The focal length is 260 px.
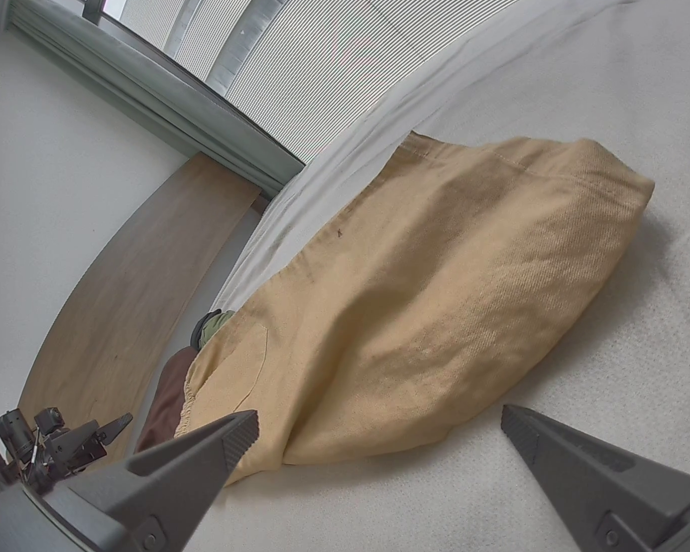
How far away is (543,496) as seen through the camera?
51 mm

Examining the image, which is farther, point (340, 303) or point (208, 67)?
point (208, 67)

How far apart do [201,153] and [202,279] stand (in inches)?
27.08

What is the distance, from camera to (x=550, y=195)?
0.08 metres

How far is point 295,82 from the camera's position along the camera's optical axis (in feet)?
3.18

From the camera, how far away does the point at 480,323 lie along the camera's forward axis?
8.3 centimetres

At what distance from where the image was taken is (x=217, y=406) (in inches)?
9.01

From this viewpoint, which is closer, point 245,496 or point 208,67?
point 245,496

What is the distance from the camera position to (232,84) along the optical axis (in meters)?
1.02

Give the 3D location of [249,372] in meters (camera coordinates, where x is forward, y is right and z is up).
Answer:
(0.247, -0.097, -0.095)

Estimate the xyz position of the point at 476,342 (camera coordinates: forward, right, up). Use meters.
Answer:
(0.082, 0.046, -0.023)

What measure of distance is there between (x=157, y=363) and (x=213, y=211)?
683 mm

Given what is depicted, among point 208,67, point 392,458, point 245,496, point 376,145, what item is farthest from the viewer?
point 208,67

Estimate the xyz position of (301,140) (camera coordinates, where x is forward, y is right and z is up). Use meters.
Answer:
(1.166, -0.218, 0.645)

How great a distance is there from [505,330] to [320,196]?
0.46 meters

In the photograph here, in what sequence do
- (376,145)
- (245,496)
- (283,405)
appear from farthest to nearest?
(376,145)
(245,496)
(283,405)

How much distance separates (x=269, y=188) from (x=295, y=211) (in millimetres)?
770

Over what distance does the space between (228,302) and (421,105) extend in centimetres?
62.9

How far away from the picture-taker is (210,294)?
0.98 meters

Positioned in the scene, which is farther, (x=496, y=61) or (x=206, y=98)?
(x=206, y=98)

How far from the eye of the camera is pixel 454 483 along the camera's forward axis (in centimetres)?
7.7

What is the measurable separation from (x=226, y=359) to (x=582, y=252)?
350mm

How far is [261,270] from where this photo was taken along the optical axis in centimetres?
53.8
